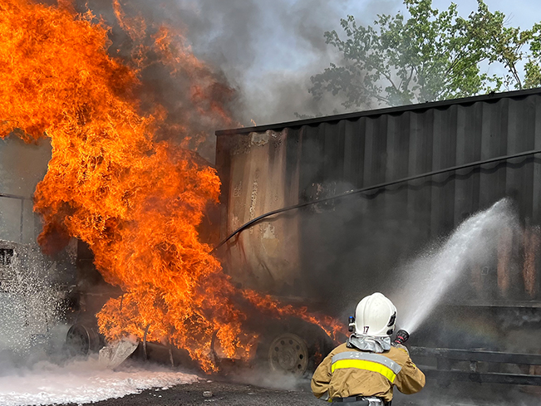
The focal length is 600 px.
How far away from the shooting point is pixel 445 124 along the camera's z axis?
7.14 meters

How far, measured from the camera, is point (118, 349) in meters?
8.76

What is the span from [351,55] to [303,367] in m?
22.8

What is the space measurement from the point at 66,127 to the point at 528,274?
640 centimetres

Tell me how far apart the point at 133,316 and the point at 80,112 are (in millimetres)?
3057

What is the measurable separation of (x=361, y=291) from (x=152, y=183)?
3.36 m

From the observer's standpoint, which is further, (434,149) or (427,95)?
(427,95)

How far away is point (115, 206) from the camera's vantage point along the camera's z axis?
860cm

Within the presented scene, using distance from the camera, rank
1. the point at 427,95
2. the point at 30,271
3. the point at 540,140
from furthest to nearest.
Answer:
the point at 427,95 > the point at 30,271 > the point at 540,140

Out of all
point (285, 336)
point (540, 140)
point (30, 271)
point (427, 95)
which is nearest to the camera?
point (540, 140)

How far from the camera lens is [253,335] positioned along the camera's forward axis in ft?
26.4

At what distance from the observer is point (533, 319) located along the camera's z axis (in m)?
6.38

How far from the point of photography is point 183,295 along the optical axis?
8268 mm

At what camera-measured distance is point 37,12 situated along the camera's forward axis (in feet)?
28.1

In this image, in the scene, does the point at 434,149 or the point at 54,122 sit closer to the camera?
the point at 434,149

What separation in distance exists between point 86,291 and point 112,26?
411 centimetres

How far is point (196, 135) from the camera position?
9.16m

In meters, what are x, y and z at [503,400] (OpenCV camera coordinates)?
(2.65, 2.25, 6.71)

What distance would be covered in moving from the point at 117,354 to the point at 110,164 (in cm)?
277

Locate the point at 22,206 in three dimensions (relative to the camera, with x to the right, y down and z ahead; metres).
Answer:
(-4.22, 0.06, 10.24)

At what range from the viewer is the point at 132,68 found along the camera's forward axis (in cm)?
899

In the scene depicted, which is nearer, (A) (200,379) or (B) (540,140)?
(B) (540,140)

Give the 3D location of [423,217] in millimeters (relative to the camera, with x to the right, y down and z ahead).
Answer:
(1832, 181, 7154)
